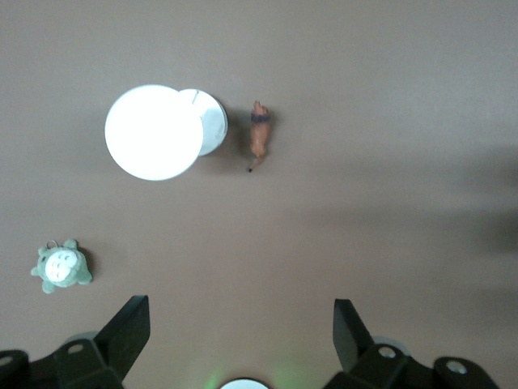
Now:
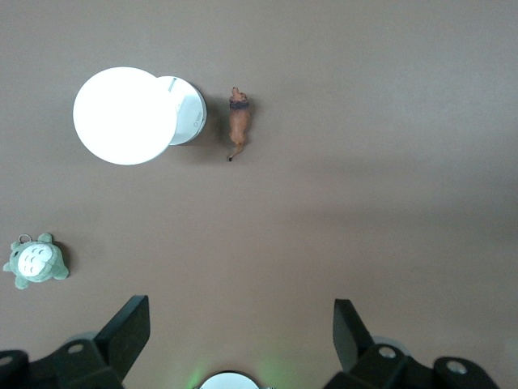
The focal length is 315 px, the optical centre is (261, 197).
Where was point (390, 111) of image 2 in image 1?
[411, 123]
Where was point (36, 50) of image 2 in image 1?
[66, 65]
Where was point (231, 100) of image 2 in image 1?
[253, 114]
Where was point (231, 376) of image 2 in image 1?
[246, 383]
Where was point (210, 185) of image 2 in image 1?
[230, 196]
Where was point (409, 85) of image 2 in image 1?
[431, 98]
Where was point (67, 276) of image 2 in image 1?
[90, 281]
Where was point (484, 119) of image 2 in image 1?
[508, 132]
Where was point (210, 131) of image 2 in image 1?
[230, 142]
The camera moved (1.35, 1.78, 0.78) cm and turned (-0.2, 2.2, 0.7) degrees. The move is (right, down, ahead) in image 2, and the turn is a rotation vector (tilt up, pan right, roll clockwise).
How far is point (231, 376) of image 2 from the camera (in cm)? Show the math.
Match in image 1: (246, 383)
Lens distortion: small
Without the rotation = (246, 383) rotated by (0.2, -2.2, -0.7) degrees = (236, 382)
Disparity in y = 382 − 376 = 6 px, too small to triangulate
Depth ≈ 70.2 cm
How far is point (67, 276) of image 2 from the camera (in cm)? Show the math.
Match in image 1: (90, 281)
Lens distortion: small
Without the rotation = (90, 281) rotated by (0.2, -2.2, -0.7) degrees = (75, 284)
Disparity in x = 75 − 67 = 8 px, too small to triangulate
Depth ≈ 65.3 cm
